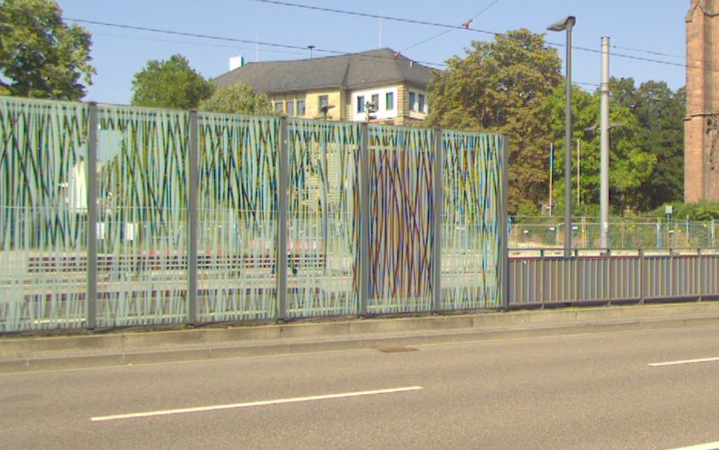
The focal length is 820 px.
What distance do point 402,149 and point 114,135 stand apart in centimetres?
409

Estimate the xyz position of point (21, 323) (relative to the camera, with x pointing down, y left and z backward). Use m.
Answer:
(1.09, 3.90, -9.80)

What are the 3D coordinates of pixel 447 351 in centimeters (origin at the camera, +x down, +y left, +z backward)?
(145, -106, -971)

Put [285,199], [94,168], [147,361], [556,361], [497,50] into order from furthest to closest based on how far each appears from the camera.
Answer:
[497,50] → [285,199] → [94,168] → [147,361] → [556,361]

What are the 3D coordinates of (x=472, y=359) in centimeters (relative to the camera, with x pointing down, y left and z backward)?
(144, -127, -904)

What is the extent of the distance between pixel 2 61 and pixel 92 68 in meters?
6.22

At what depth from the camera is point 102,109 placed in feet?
33.0

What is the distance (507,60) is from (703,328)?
63.4 meters

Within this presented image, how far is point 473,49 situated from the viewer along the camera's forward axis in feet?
235

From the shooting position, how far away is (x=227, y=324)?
10646 mm

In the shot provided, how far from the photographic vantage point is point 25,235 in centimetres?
973

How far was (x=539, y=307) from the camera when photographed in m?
12.8

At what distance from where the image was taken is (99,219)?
10192 mm

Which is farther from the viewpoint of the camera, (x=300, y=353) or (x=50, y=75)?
(x=50, y=75)

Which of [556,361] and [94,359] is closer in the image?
[556,361]

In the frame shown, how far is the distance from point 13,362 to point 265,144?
3.98 m

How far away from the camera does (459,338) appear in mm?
11158

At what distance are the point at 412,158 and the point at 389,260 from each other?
1.51 metres

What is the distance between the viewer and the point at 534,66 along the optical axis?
228 feet

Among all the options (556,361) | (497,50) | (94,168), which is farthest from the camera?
(497,50)

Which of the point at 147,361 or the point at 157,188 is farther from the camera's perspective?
the point at 157,188

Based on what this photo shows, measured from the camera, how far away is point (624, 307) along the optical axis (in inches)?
534

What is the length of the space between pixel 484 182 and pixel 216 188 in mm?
4151
